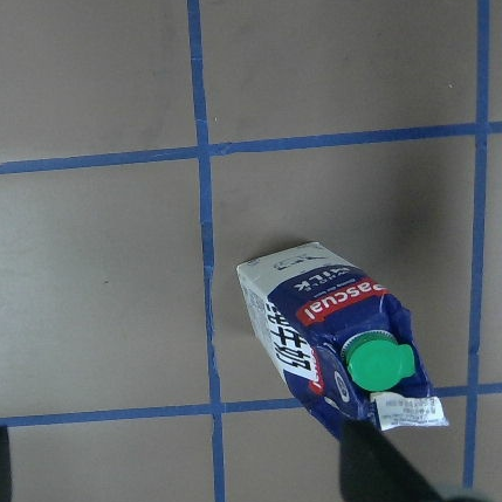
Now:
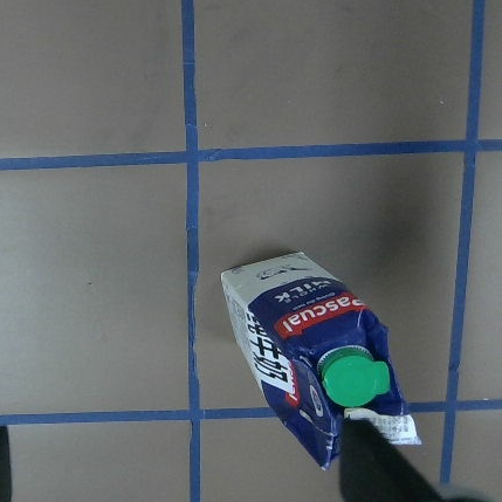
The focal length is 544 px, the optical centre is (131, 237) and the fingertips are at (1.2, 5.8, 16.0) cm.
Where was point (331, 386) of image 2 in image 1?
[356, 371]
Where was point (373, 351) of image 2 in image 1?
[397, 335]
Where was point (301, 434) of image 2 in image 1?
[327, 421]
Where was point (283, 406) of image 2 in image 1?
[307, 394]
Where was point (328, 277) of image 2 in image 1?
[346, 265]
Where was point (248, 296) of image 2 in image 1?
[267, 287]
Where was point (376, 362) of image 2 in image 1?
[400, 345]
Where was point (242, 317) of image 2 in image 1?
[262, 308]
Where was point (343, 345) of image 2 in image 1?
[366, 330]
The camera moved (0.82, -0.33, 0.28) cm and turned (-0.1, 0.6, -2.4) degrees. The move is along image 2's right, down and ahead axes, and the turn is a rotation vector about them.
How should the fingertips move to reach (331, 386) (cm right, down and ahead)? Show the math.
Same point in image 1: (356, 371)
Lens distortion: small
Without the rotation = (356, 371) rotated by (0.1, -0.6, 2.4) degrees = (344, 379)
Disparity in x = 344 - 331 = 13 px
Pixels from centre = 344 - 131 = 213 px
Depth = (focal length * move right - pixels from centre * move ahead) / disparity = (544 * 0.82 - 213 * 0.28) / 13 = (446.08 - 59.64) / 13 = 386.44 / 13 = 29.7 cm
Right of the camera = (x - centre x) * depth / focal length = (331 - 131) * 29.7 / 544 = 10.9 cm
Down from the camera = (y - centre y) * depth / focal length = (386 - 237) * 29.7 / 544 = 8.1 cm
From the fingertips = (right, down, depth) - fingertips = (10.9, 8.1, 29.7) - (1.2, 5.8, 16.0) = (9.7, 2.3, 13.7) cm
Between the fingers? no
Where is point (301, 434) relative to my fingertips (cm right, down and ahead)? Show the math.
Same point in image 1: (327, 421)
Lens distortion: small
Without the rotation = (327, 421) rotated by (0.1, -0.6, 2.4) degrees = (313, 427)
Disparity in x = 313 - 301 = 12 px
Pixels from centre = 313 - 131 = 182 px
Depth = (focal length * move right - pixels from centre * move ahead) / disparity = (544 * 0.82 - 182 * 0.28) / 12 = (446.08 - 50.96) / 12 = 395.12 / 12 = 32.9 cm
Right of the camera = (x - centre x) * depth / focal length = (301 - 131) * 32.9 / 544 = 10.3 cm
Down from the camera = (y - centre y) * depth / focal length = (434 - 237) * 32.9 / 544 = 11.9 cm
From the fingertips = (right, down, depth) - fingertips = (10.3, 11.9, 32.9) - (1.2, 5.8, 16.0) = (9.1, 6.1, 16.9) cm
Between the fingers? no
